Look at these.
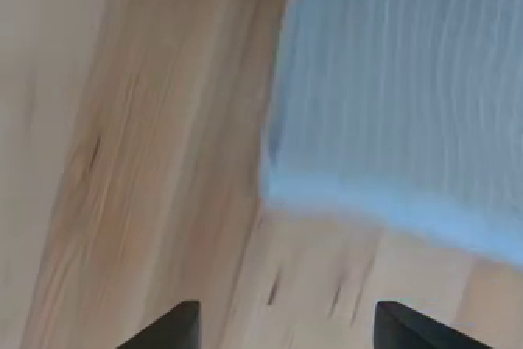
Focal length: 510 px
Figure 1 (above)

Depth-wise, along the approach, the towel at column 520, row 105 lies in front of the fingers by 113 mm.
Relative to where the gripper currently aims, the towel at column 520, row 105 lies 102 mm right and 32 mm up.
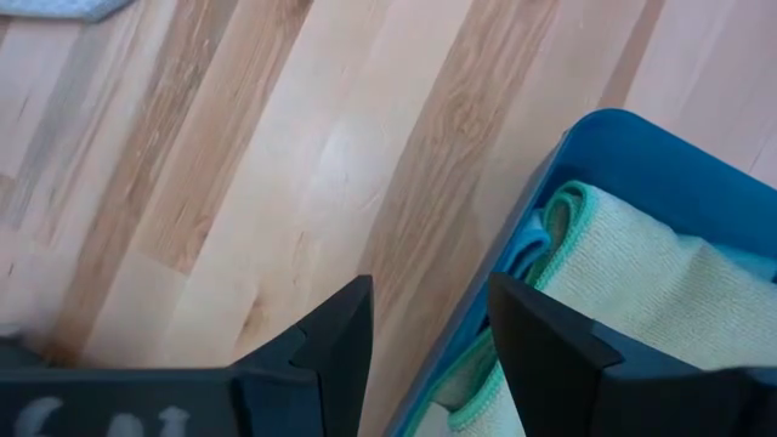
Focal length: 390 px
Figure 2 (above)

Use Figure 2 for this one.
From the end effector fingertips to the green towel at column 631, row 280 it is 115 mm.
